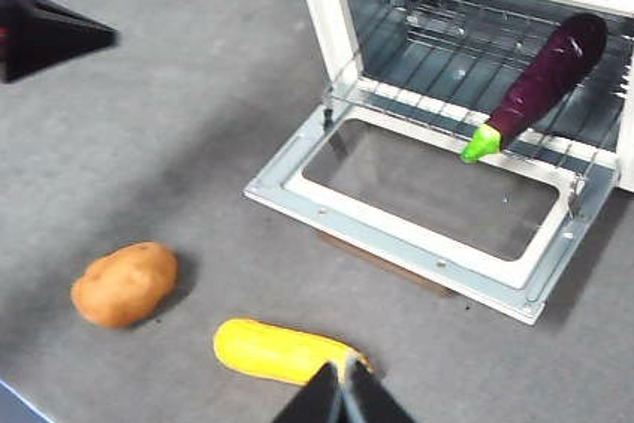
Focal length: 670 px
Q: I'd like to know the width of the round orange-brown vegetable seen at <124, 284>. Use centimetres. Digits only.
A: 6.5
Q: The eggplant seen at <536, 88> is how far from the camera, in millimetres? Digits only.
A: 533
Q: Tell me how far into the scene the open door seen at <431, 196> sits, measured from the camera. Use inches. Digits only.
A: 25.2
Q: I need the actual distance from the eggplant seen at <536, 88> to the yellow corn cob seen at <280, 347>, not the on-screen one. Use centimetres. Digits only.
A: 28.7
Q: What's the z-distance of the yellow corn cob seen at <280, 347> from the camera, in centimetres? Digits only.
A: 53.3
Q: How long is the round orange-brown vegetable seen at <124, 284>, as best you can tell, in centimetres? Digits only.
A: 9.5
